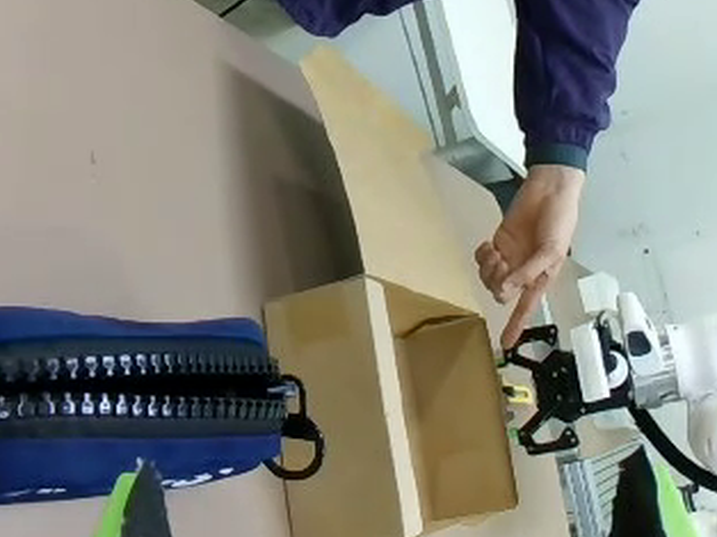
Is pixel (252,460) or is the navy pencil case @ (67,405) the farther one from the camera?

pixel (252,460)

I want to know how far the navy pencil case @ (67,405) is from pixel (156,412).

roughly 4.1cm

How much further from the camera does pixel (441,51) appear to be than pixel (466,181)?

Around 19.8cm, I think.

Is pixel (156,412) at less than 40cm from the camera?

yes

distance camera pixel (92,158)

47.5cm, roughly.

